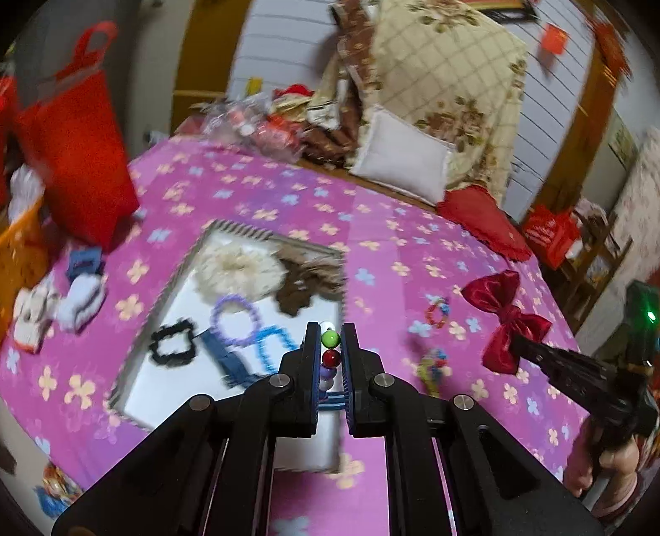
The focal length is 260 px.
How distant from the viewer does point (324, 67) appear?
35.72 inches

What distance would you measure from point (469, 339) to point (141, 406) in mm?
499

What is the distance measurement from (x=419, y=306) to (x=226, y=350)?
0.33 m

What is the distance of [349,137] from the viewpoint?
923 mm

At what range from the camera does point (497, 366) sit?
193mm

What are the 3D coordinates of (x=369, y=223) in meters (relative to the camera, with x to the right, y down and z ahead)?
(0.094, -0.106, 0.605)

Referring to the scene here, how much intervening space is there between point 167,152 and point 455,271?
81.7cm

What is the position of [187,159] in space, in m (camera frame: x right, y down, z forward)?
(-0.381, -0.291, 0.572)

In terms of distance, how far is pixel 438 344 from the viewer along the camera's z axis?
1.232 feet

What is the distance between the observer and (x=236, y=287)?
12.39 inches

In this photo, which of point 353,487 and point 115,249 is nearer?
point 353,487

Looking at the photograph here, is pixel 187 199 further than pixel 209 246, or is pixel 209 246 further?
pixel 187 199

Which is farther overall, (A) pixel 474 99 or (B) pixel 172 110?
(B) pixel 172 110

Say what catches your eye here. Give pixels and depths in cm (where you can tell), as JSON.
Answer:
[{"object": "black hair tie", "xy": [173, 346]}, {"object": "purple bracelet", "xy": [236, 319]}, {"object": "beaded bracelet", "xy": [330, 352]}, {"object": "brown scrunchie", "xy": [298, 285], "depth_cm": 35.5}, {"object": "cream scrunchie", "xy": [238, 268], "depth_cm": 33.4}, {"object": "blue bracelet", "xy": [271, 346]}]

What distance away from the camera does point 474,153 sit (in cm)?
96.1

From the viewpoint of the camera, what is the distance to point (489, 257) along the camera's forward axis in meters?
0.70

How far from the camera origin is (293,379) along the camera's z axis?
0.264ft

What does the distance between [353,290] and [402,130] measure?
0.89 m
